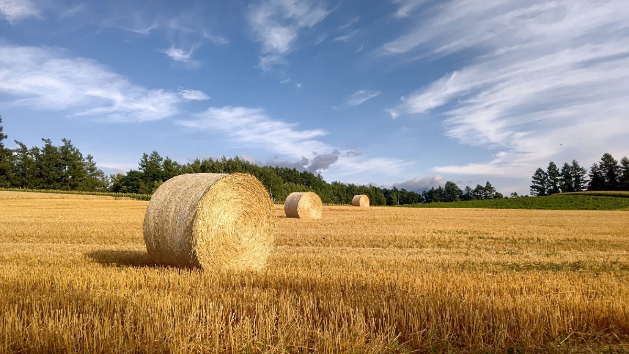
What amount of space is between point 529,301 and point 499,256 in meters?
5.41

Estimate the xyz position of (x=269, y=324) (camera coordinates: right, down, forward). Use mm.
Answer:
(-423, 1390, 3779)

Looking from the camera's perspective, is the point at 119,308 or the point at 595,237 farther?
the point at 595,237

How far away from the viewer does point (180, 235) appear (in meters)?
7.70

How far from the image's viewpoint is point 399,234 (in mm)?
14281

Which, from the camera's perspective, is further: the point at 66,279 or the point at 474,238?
the point at 474,238

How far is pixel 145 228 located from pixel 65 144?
238ft

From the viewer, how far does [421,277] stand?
6184 millimetres

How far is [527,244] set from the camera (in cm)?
1253

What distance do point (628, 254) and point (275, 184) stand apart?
66.0m

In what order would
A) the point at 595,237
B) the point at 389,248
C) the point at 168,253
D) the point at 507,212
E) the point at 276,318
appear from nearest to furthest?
the point at 276,318
the point at 168,253
the point at 389,248
the point at 595,237
the point at 507,212

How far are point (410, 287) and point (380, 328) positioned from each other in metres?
1.73

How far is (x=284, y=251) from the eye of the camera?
10.4m

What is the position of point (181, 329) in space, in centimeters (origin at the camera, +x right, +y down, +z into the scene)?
(-123, 140, 368)

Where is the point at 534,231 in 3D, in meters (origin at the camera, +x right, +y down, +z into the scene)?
(8.99, 2.22, 16.33)

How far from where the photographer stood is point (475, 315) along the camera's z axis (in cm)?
419

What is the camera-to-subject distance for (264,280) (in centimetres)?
609

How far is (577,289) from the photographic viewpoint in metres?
5.60

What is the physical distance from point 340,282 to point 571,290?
10.5ft

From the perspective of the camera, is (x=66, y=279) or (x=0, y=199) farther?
(x=0, y=199)

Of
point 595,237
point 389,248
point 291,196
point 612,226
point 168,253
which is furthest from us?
point 291,196

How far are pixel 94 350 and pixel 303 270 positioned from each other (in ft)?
12.7

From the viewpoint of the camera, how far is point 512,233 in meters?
15.7
